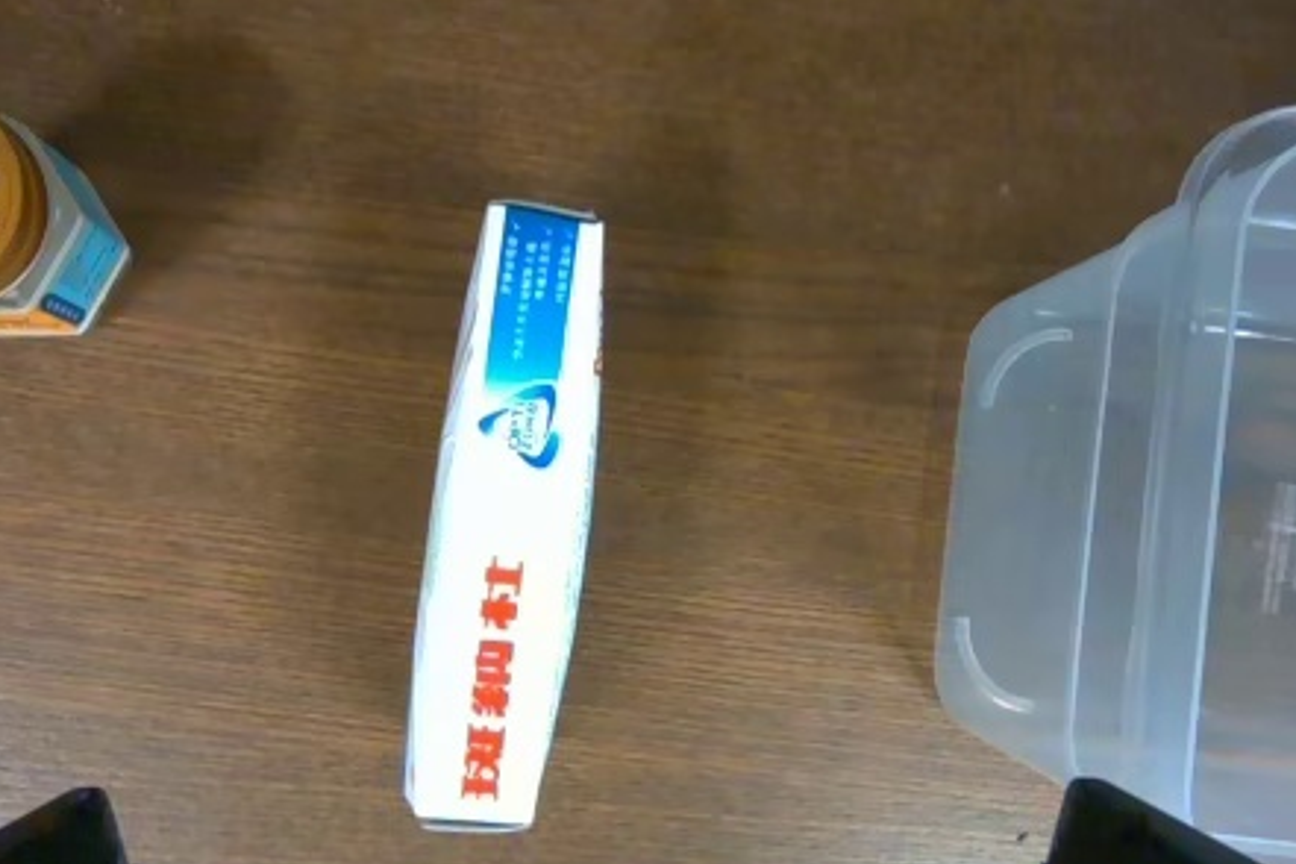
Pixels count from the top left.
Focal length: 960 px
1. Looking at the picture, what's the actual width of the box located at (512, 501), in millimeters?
31 mm.
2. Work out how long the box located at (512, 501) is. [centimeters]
12.2 cm.
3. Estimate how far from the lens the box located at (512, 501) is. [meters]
0.187 m.
